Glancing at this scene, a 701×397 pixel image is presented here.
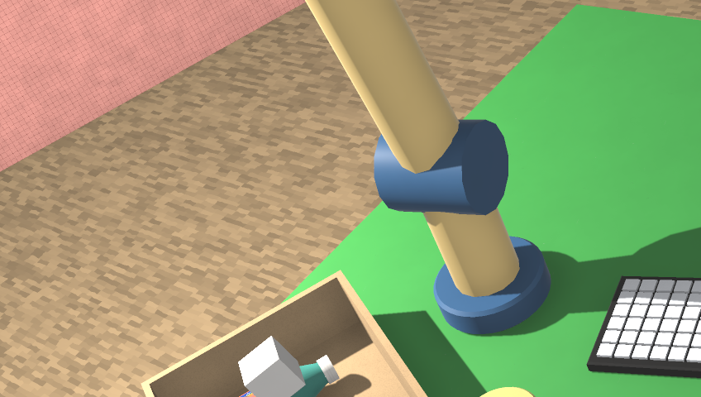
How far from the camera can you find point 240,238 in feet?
11.793

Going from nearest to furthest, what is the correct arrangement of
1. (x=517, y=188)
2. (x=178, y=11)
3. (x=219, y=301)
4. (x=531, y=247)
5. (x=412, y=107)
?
1. (x=412, y=107)
2. (x=531, y=247)
3. (x=517, y=188)
4. (x=219, y=301)
5. (x=178, y=11)

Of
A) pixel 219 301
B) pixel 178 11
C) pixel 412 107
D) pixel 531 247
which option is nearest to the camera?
pixel 412 107

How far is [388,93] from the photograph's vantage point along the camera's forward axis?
1388 millimetres

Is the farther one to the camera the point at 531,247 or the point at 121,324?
the point at 121,324

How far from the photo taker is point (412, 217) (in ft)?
5.852

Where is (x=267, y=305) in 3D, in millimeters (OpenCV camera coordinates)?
(-195, 252, 3340)

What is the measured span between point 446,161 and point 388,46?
15.2 cm

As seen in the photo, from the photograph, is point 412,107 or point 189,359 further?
point 189,359

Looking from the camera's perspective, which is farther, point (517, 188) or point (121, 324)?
point (121, 324)

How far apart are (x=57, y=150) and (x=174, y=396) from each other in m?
2.818

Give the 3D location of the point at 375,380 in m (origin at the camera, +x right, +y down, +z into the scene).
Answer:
(0.028, 0.202, 1.573)

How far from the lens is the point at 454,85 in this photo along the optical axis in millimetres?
3774

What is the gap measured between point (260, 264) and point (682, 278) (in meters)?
2.058

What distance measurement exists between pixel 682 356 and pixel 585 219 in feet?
0.927

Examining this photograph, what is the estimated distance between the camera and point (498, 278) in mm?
1553

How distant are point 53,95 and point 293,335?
2.834 meters

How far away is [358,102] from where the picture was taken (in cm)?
388.7

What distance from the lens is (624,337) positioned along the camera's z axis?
4.795 ft

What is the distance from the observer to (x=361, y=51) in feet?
4.441

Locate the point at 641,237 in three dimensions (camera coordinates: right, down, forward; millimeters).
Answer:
(327, 44, 1596)

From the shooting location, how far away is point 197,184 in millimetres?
3873

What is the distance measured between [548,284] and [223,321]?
186.3cm
